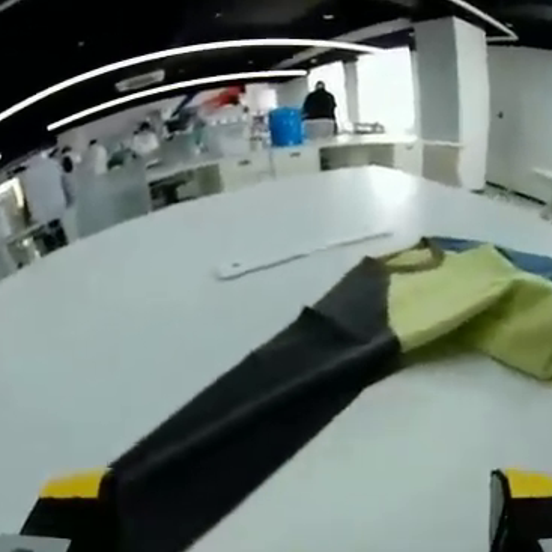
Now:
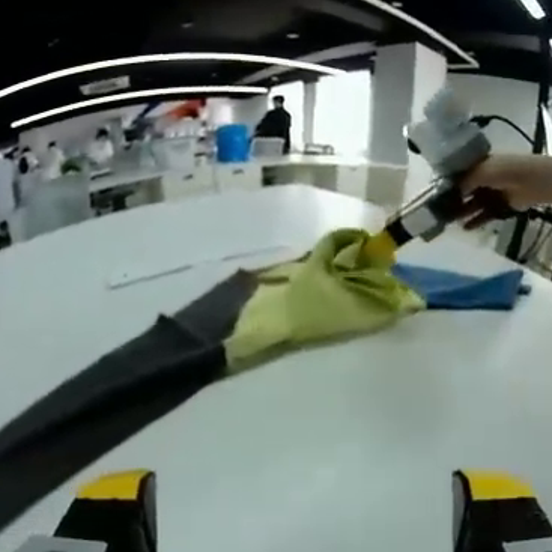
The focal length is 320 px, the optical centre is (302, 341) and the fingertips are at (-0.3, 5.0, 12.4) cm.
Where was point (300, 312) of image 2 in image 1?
[444, 301]
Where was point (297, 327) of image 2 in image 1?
[448, 316]
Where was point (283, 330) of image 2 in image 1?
[438, 320]
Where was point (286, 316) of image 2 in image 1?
[434, 306]
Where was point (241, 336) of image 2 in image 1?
[401, 327]
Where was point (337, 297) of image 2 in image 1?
[470, 285]
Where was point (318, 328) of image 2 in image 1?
[466, 318]
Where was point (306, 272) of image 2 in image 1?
[431, 260]
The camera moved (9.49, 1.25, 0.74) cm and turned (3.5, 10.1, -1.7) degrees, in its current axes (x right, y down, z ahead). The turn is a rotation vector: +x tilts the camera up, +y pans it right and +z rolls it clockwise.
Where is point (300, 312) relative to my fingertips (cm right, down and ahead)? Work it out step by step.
Match in image 1: (444, 301)
Lens distortion: too large to triangulate
Depth ~ 30.6 cm
Right of the camera = (x - centre x) * depth / focal length = (300 - 302) * 30.6 / 320 = -0.2 cm
Down from the camera = (y - centre y) * depth / focal length = (312 - 341) * 30.6 / 320 = -2.8 cm
Offset = (right, down, depth) - fingertips = (-0.2, -2.8, 30.6) - (-0.3, 5.0, 12.4) = (0.1, -7.8, 18.2) cm
Between the fingers? no
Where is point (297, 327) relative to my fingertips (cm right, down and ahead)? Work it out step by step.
Match in image 1: (448, 316)
Lens distortion: too large to triangulate
Depth ~ 29.8 cm
Right of the camera = (x - centre x) * depth / focal length = (297 - 302) * 29.8 / 320 = -0.5 cm
Down from the camera = (y - centre y) * depth / focal length = (327 - 341) * 29.8 / 320 = -1.3 cm
Offset = (right, down, depth) - fingertips = (-0.5, -1.3, 29.8) - (-0.3, 5.0, 12.4) = (-0.2, -6.3, 17.4) cm
Between the fingers? no
